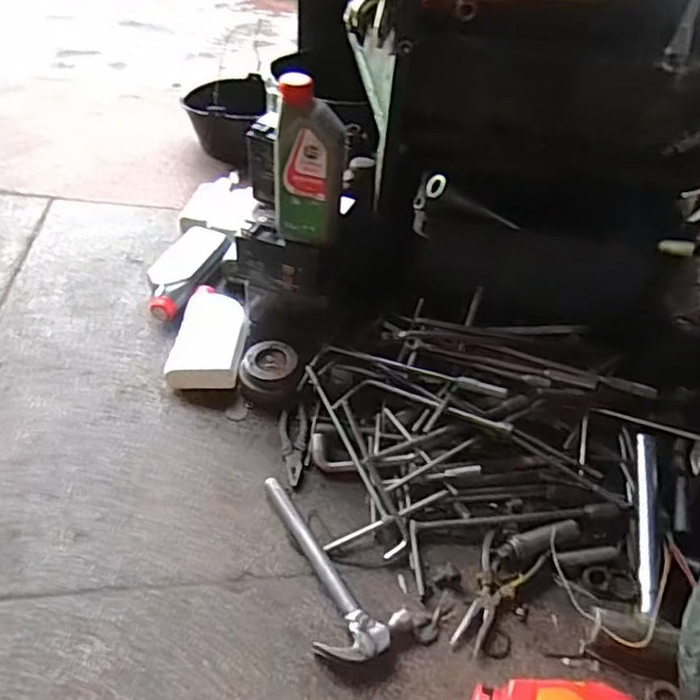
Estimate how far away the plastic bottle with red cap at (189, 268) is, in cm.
118.7
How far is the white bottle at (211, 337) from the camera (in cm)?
108.8
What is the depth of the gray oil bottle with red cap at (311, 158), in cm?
88.7
